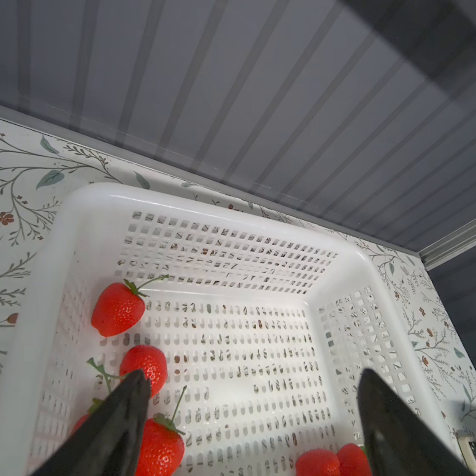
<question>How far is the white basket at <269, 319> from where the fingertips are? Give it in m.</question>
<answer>0.276</answer>
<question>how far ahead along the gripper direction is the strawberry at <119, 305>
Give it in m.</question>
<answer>0.128</answer>
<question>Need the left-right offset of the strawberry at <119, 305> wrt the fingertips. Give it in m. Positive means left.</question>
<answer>0.113</answer>
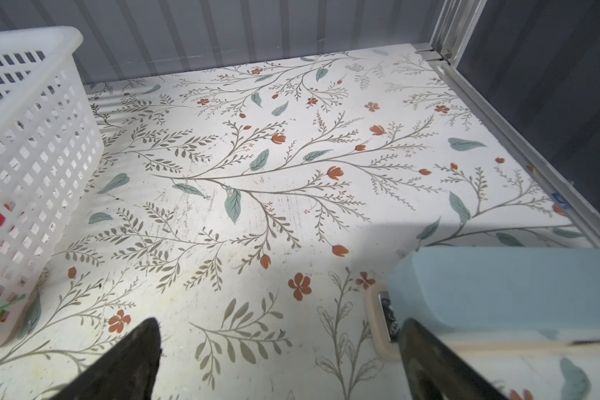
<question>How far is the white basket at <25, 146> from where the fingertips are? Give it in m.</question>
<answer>0.210</answer>
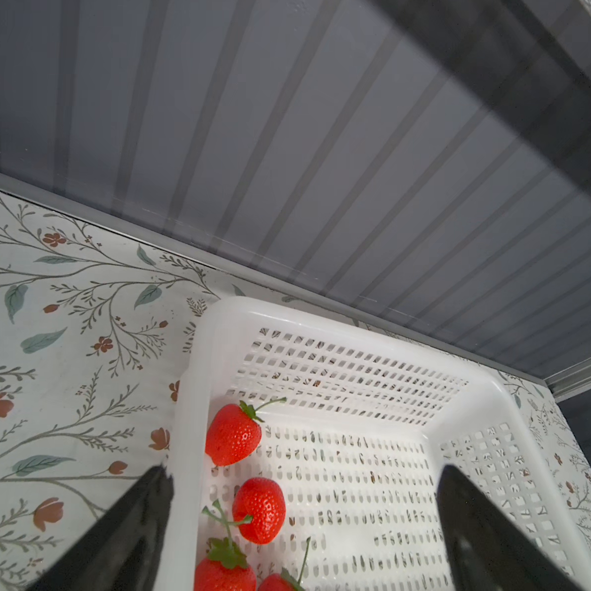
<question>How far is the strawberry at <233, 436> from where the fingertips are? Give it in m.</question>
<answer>0.175</answer>
